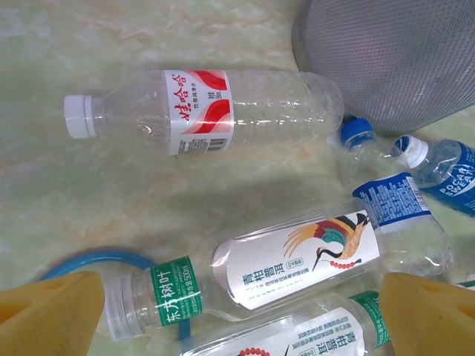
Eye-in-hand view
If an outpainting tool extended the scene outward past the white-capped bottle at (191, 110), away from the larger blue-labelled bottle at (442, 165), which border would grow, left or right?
Left.
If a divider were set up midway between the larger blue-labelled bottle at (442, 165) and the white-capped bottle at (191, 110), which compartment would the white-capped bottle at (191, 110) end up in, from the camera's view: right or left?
Left.
